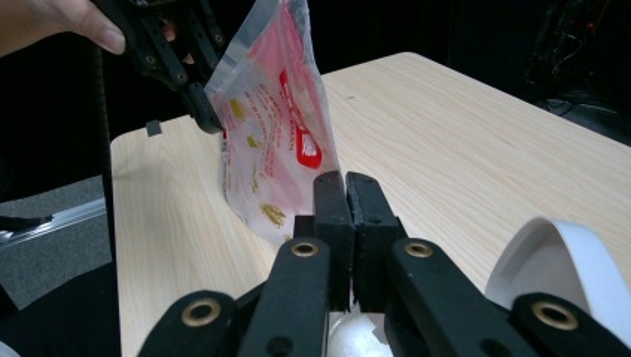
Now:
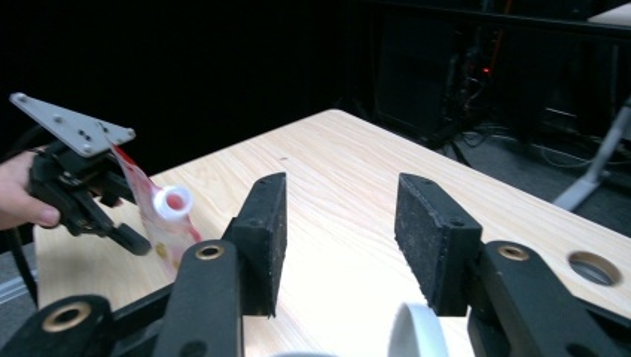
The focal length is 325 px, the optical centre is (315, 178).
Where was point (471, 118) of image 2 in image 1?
[559, 83]
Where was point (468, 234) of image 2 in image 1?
on the gripper
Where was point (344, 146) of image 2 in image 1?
[418, 89]
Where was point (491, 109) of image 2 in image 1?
[587, 74]
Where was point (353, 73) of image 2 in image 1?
[427, 23]
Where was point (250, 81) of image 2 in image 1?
[316, 26]
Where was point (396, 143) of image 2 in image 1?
[479, 90]
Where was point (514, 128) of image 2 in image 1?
[613, 98]
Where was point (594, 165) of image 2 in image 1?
out of view
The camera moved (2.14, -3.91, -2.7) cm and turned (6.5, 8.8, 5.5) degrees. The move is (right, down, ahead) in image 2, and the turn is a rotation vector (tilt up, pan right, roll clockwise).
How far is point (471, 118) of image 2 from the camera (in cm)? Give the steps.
In image 1: (559, 83)
Lens distortion: small
Without the rotation = (559, 83) rotated by (-6.5, -8.8, -5.5) degrees = (476, 111)
Disparity in y = 111 - 118 = -7 px, too small to triangulate
Estimated depth: about 180.2 cm
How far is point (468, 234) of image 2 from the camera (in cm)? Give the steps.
In image 1: it moves with the camera, so can't triangulate
Estimated depth: about 7.1 cm
